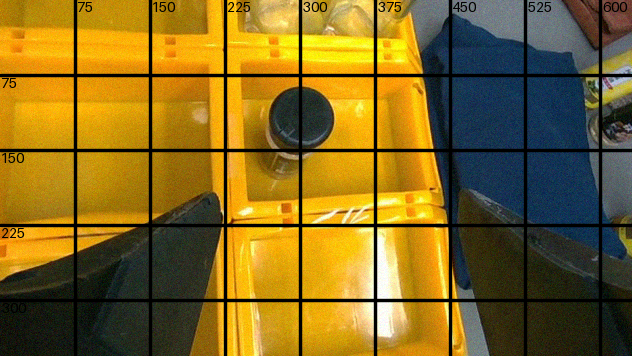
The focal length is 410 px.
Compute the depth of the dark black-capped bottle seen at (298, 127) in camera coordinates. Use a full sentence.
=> The distance between the lens and the dark black-capped bottle seen at (298, 127) is 251mm.
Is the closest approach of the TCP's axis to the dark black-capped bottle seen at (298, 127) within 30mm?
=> No
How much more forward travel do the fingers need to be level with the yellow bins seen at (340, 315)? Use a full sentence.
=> Ignoring sideways offset, the yellow bins seen at (340, 315) are ahead of the fingertips along the gripper's pointing direction by 29mm.
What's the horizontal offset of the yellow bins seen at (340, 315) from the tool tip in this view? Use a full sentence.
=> The left-right offset of the yellow bins seen at (340, 315) with respect to the end effector is 3mm right.
